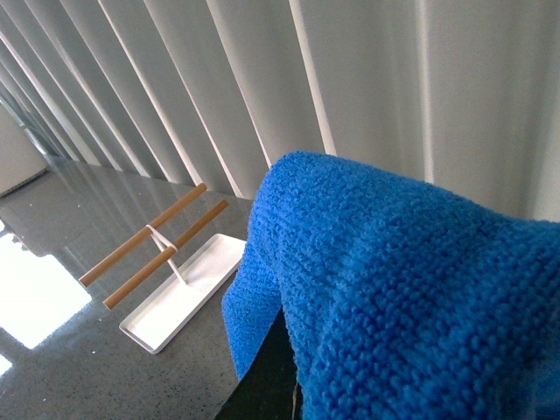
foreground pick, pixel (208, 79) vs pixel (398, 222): pixel (398, 222)
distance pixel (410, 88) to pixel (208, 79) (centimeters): 35
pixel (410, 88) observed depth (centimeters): 46
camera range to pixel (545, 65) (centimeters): 36
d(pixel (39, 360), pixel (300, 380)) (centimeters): 70
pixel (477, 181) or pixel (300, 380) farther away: pixel (477, 181)
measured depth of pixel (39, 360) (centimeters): 59
